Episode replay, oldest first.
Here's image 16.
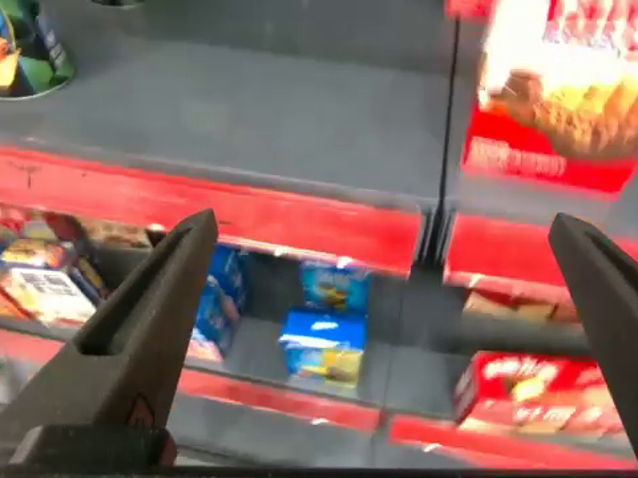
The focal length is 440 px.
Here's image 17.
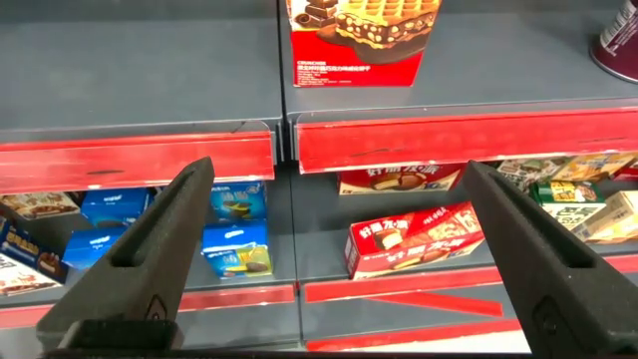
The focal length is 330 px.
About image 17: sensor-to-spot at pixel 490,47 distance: 21.5 centimetres.
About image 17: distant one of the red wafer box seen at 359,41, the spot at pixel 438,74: The spot at pixel 438,74.
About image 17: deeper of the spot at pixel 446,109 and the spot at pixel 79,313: The spot at pixel 446,109.
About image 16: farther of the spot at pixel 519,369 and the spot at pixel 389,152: The spot at pixel 519,369.
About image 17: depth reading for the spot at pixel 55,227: 43.0 centimetres.
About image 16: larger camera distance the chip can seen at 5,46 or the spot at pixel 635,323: The chip can seen at 5,46.
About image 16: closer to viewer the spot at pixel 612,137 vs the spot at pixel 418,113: The spot at pixel 612,137.
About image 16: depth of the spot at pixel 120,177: 20.9 centimetres.
